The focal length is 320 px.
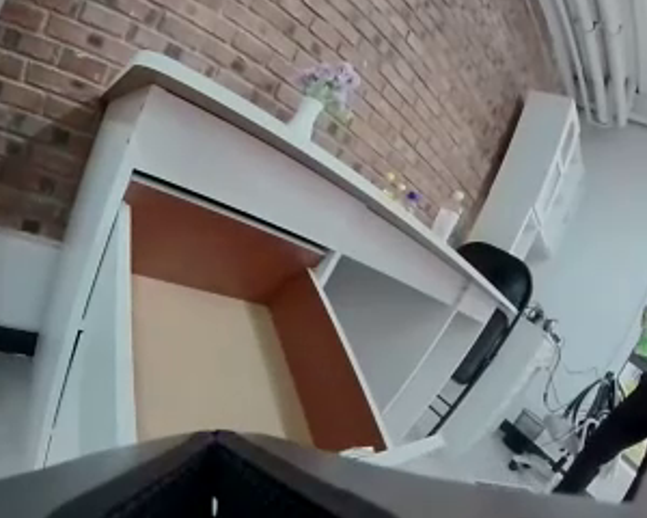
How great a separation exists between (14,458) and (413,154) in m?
1.608

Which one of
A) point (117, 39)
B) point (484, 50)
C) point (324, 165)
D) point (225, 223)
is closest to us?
point (324, 165)

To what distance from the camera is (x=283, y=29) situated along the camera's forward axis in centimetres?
81.9

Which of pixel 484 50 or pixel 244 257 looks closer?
pixel 244 257

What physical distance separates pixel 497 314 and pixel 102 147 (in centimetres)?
163.7

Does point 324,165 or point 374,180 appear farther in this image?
point 374,180

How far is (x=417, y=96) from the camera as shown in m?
1.254

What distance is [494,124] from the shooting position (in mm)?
1709

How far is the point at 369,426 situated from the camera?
0.350 meters

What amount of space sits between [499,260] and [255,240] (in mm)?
1519

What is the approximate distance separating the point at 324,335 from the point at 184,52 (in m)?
0.730

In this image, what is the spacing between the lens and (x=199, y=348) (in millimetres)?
362

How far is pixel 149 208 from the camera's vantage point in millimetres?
296

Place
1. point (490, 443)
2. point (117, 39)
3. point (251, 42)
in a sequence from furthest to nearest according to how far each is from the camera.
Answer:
1. point (490, 443)
2. point (251, 42)
3. point (117, 39)

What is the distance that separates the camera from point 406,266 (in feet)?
2.077

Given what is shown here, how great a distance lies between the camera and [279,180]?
364mm

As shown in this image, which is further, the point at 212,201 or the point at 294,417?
the point at 294,417

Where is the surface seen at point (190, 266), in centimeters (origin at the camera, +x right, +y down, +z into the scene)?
(-16.3, 0.9, 38.5)

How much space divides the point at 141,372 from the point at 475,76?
1.765 m

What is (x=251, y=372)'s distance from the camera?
398 millimetres

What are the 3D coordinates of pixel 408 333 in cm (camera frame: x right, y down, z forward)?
(23.5, 19.7, 90.6)

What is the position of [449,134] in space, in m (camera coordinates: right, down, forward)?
(0.582, -0.547, 1.481)

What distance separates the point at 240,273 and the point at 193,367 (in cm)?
14.6
